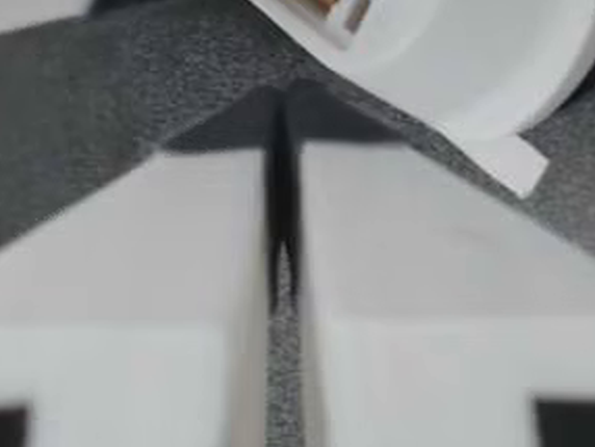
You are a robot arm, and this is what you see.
Question: Let me know the depth of the surface at x=213, y=7.
Answer: About 255 millimeters

Question: Work out how far the surface at x=471, y=161 is from the camera's viewpoint.
Answer: About 227 millimeters

Question: Find the distance between the surface at x=494, y=11 and the surface at x=383, y=198.
Answer: About 116 millimeters

Question: What's the z-distance of the surface at x=11, y=369 from the camera?
Answer: About 66 millimeters

Question: Kindly provide the distance between the surface at x=11, y=369 and the surface at x=425, y=117.
Answer: About 151 millimeters

